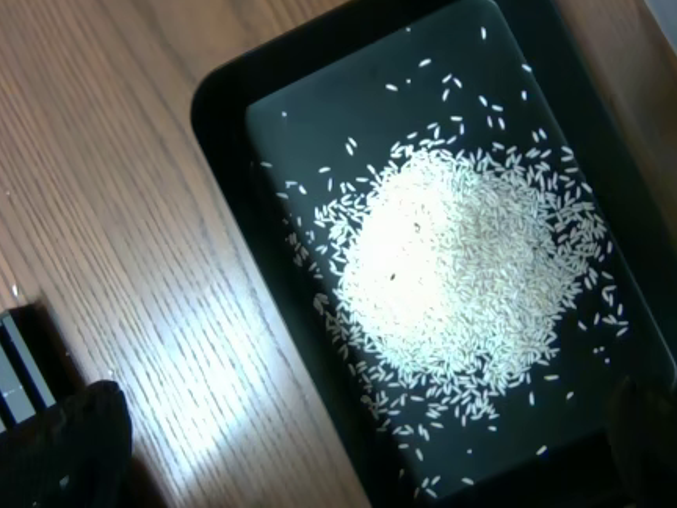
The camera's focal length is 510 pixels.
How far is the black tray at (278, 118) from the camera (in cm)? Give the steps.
True size: about 19.8 cm
Edges: (295, 342), (638, 174)
Apparent size = sqrt((638 - 295)^2 + (342 - 174)^2) = 382 px
Depth = focal length * true size / apparent size = 510 * 19.8 / 382 = 26.4 cm
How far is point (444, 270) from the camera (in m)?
0.282
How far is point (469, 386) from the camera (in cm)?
28.2
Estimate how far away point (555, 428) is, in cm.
28.0
